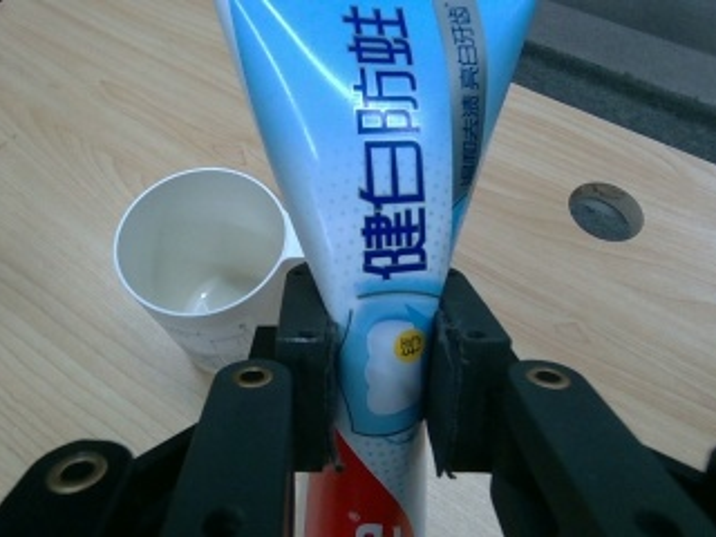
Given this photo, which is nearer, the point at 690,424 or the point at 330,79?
the point at 330,79

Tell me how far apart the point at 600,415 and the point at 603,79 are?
1522 mm

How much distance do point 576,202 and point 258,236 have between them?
0.760ft

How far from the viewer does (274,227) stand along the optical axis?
0.235 meters

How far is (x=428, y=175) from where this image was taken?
0.269 feet

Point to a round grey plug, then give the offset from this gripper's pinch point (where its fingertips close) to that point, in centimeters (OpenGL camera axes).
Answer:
(605, 209), offset (17.4, 5.1, -24.4)

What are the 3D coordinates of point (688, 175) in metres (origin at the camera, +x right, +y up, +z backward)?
(0.238, 0.067, -0.365)

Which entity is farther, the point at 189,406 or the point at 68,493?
the point at 189,406

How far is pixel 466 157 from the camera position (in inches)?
3.44

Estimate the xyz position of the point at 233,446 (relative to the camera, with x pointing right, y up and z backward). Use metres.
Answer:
(-0.015, -0.021, -0.056)

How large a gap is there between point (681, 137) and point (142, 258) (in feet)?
4.628

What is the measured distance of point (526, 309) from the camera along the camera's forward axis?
12.02 inches

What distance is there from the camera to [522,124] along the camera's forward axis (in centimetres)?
38.3

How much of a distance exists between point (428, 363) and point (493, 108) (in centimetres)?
4.8

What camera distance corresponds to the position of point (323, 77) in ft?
0.255

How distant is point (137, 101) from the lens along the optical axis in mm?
375

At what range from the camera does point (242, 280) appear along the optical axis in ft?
0.955

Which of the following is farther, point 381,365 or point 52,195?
point 52,195
